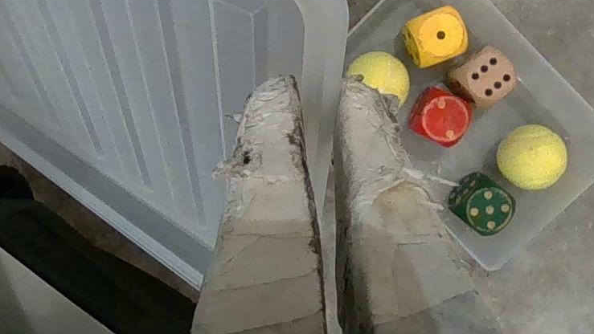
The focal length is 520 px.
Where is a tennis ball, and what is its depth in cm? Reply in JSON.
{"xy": [531, 148], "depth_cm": 51.3}
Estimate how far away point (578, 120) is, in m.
0.504
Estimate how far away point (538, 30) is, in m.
0.560
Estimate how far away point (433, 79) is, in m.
0.551
